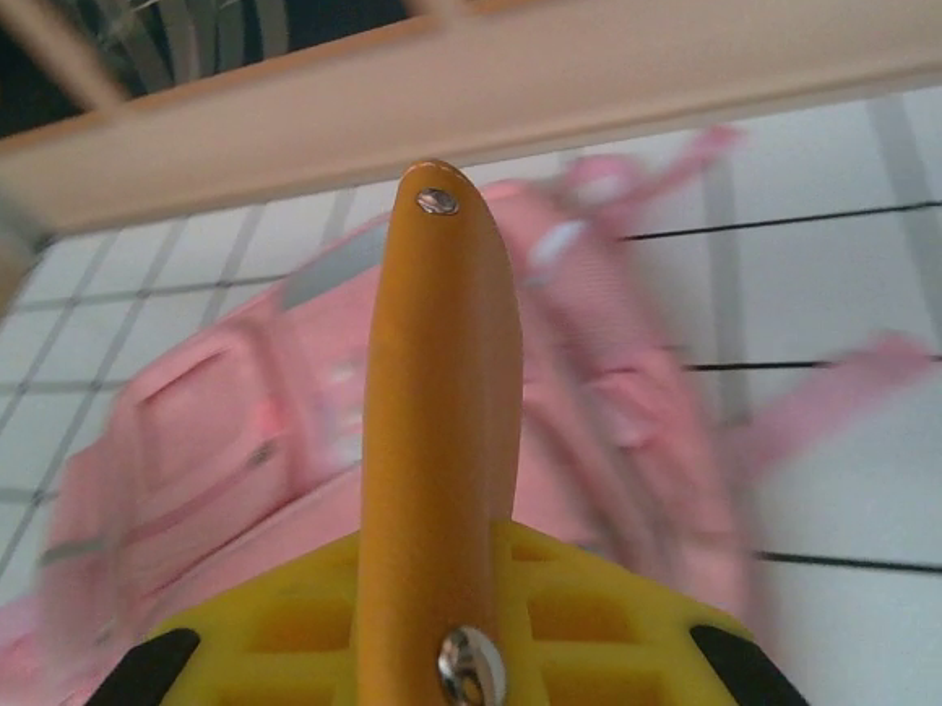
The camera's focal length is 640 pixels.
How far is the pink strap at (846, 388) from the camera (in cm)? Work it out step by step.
Actual size ≈ 10.2 cm
Endpoints: (741, 452), (919, 344)
Size in pixels = √((919 - 741)² + (452 - 344)²) = 208 px
Depth = focal length · actual size / size in pixels = 640 · 10.2 / 208 = 31.4 cm
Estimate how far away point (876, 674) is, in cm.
25.1
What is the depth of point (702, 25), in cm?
43.3
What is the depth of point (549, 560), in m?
0.077
